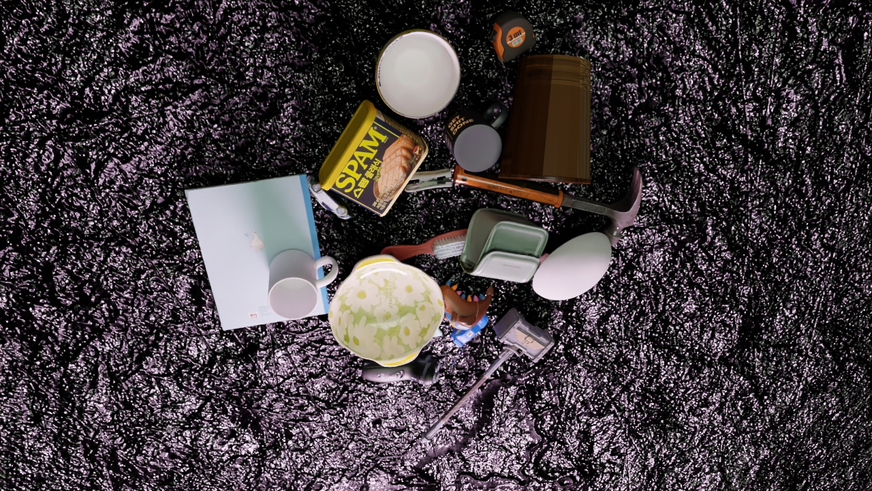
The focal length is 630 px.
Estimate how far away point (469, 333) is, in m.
1.085
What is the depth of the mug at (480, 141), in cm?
92.2
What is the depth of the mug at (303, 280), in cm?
96.4
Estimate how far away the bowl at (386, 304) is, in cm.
104.2
